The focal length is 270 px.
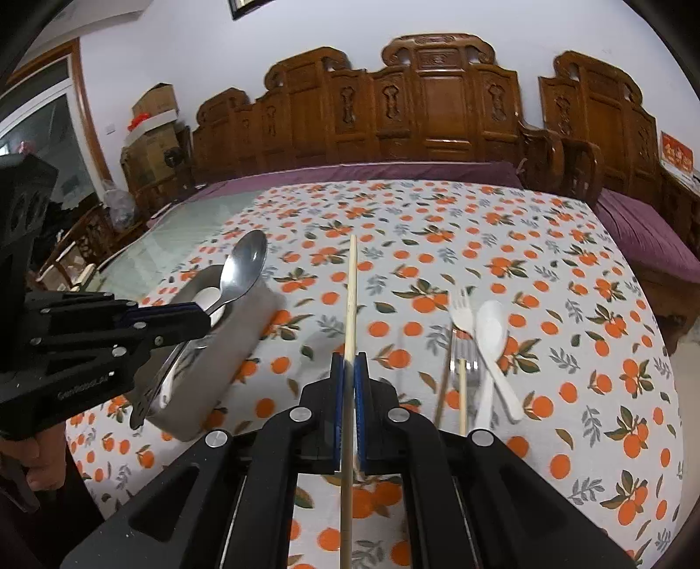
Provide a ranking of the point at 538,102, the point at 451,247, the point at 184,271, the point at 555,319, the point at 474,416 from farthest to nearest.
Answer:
1. the point at 538,102
2. the point at 184,271
3. the point at 451,247
4. the point at 555,319
5. the point at 474,416

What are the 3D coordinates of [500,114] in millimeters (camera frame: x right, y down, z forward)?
(643, -762, 812)

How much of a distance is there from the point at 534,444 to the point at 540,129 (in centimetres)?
75.4

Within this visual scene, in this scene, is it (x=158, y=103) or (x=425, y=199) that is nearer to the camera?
(x=425, y=199)

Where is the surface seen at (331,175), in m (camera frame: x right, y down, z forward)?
(-0.073, -0.518, 1.082)

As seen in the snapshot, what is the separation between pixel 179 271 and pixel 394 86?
1.162 meters

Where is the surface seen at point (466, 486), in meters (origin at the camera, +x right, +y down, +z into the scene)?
(0.033, 0.054, 0.057)

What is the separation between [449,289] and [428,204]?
240 mm

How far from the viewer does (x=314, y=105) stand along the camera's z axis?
113.2 centimetres

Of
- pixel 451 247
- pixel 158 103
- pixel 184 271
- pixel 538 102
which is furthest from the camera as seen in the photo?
pixel 158 103

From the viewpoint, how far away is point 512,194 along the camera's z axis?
1.508ft

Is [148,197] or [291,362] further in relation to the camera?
[148,197]

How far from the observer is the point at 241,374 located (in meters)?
0.256

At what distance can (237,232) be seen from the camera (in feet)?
1.746

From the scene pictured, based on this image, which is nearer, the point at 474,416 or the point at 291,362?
the point at 474,416

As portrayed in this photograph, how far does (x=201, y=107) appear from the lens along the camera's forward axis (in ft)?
4.489

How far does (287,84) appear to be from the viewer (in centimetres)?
111.0

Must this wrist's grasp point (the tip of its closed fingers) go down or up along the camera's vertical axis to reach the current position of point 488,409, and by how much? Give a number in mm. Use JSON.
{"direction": "down", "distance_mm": 51}

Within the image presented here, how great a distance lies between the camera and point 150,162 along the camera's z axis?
4.484 ft

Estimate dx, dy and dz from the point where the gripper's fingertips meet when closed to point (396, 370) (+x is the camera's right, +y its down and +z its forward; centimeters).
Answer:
(4.1, 3.0, 10.2)

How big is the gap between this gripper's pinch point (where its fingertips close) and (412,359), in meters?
0.124

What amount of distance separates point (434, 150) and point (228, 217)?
903 millimetres

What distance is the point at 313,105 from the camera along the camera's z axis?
1.134 m

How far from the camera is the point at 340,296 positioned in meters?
0.318

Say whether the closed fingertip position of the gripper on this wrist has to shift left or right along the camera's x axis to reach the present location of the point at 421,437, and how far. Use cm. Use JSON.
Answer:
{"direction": "right", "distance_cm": 2.0}

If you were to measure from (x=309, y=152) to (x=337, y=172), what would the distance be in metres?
0.320

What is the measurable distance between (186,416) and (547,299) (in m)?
0.396
